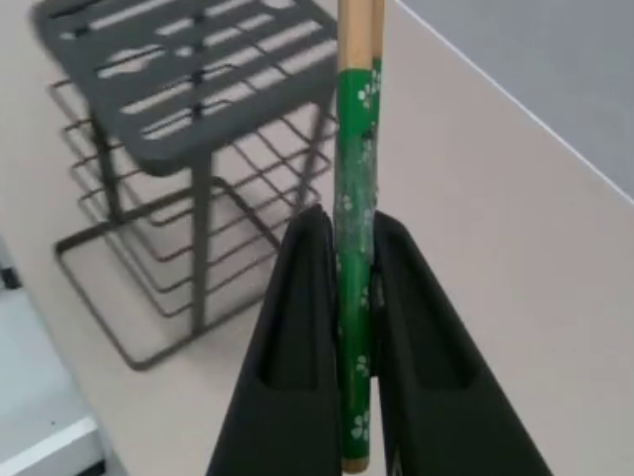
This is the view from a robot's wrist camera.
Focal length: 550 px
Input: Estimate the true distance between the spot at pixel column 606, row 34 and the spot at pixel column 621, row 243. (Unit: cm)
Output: 23.7
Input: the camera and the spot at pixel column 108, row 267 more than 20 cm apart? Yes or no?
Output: yes
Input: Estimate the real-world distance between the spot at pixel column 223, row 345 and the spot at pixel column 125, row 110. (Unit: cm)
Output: 20.7
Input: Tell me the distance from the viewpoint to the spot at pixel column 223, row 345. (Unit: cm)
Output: 39.0
